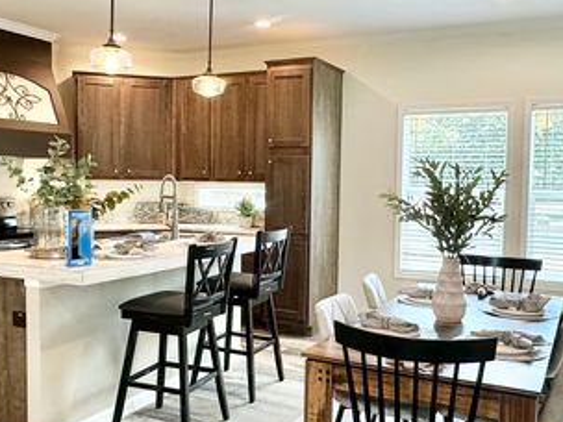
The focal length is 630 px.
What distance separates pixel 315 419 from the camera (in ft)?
7.79

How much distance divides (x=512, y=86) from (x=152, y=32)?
11.1 ft

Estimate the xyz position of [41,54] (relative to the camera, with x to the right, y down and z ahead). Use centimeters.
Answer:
(-226, -147, 644)

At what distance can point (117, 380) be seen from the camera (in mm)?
3794

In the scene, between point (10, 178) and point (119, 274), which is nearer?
point (119, 274)

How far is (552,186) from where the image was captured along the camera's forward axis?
510 centimetres

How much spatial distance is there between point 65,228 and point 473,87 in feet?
11.8

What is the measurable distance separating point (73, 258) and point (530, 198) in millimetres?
3668

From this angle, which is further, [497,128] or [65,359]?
[497,128]

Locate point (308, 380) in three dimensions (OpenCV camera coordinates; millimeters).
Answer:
(111, 653, 2378)

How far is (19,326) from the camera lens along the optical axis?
335cm

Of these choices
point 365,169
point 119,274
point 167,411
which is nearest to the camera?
point 119,274

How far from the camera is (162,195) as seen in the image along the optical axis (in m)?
6.56

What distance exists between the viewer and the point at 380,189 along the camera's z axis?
587 cm

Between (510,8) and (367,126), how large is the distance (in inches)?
64.4

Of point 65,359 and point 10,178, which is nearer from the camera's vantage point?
point 65,359

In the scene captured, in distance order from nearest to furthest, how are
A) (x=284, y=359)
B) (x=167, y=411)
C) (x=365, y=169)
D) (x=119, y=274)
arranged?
(x=119, y=274) < (x=167, y=411) < (x=284, y=359) < (x=365, y=169)

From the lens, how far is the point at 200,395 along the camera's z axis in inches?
163

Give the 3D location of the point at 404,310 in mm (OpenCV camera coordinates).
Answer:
(627, 504, 3097)

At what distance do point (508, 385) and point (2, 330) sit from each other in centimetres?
261

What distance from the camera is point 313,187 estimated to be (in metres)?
5.65

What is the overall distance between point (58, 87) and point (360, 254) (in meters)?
3.53

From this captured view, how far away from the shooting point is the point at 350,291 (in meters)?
6.02
